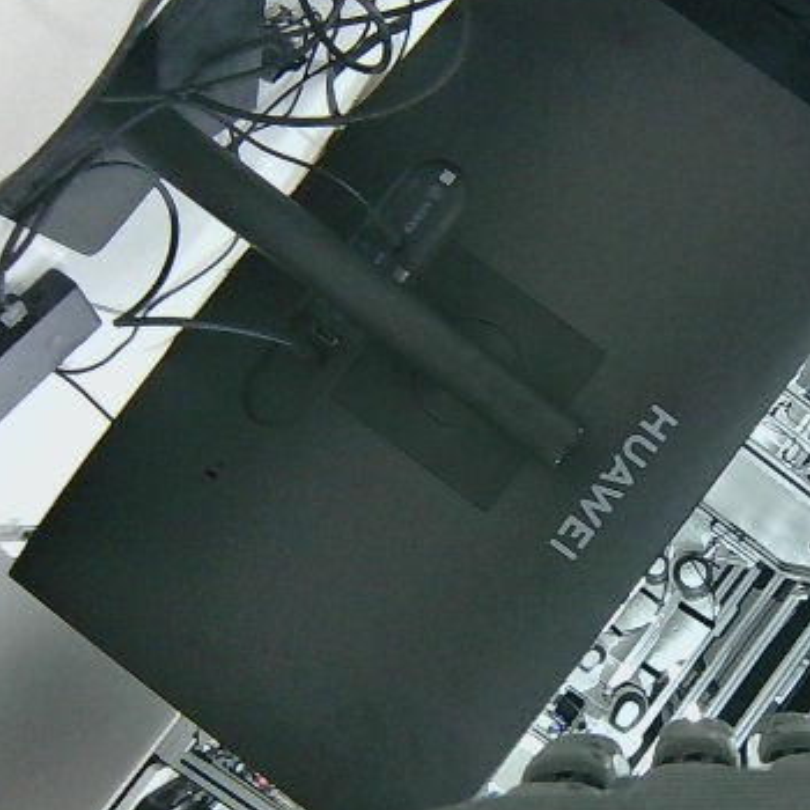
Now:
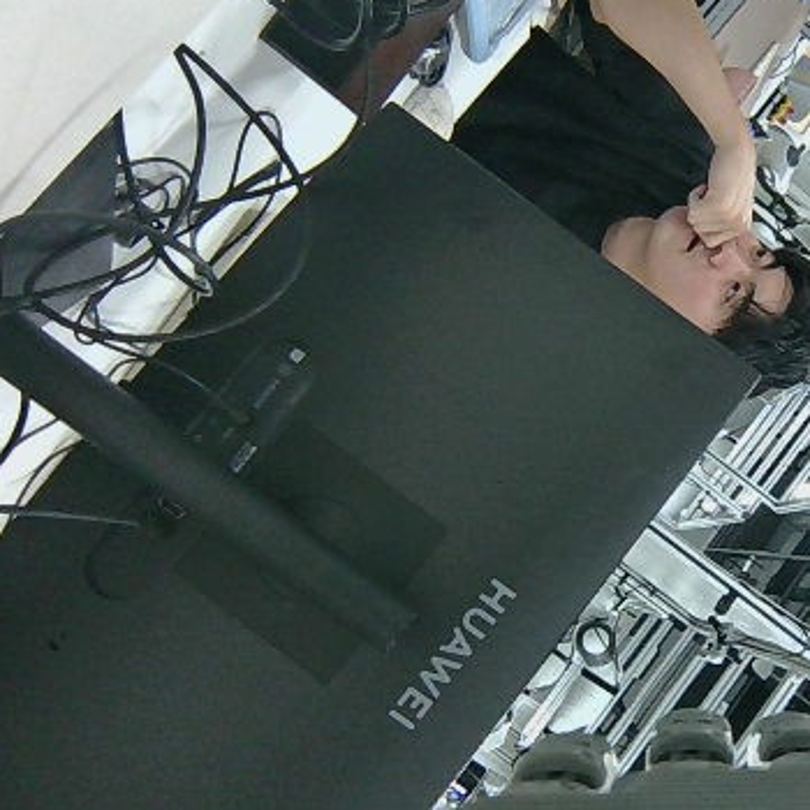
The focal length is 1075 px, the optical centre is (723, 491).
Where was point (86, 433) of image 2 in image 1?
[254, 239]
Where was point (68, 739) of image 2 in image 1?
[228, 569]
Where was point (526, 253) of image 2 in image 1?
[682, 67]
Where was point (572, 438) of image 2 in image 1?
[735, 259]
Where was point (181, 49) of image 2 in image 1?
out of view
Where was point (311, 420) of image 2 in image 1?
[464, 243]
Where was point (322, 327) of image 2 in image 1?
[475, 142]
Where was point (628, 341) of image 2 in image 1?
[791, 156]
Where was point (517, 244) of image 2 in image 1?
[672, 57]
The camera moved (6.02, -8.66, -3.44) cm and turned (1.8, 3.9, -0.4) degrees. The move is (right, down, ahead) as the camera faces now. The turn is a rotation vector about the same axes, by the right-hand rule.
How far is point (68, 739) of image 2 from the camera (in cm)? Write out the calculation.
Same point in image 1: (228, 569)
Lens distortion: small
With the camera's turn undone = (228, 569) rotated by (-1.8, -3.9, 0.4) degrees = (134, 603)
Disparity in y = 603 - 739 = -136 px
Pixels from centre = 603 - 491 = 112 px
Depth = (focal length · move down - pixels from centre · move ahead) / disparity = (1075 · (-8.66) - 112 · (-3.44)) / (-136) = (-9309.5 - (-385.28)) / (-136) = -8924.22 / (-136) = 65.6 cm
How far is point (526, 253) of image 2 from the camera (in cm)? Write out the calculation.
Same point in image 1: (682, 67)
Lens distortion: small
With the camera's turn undone = (682, 67) rotated by (-1.8, -3.9, 0.4) degrees = (612, 103)
Disparity in y = 103 - 253 = -150 px
Pixels from centre = 103 - 491 = -388 px
Depth = (focal length · move down - pixels from centre · move ahead) / disparity = (1075 · (-8.66) - (-388) · (-3.44)) / (-150) = (-9309.5 - 1334.72) / (-150) = -10644.22 / (-150) = 71.0 cm
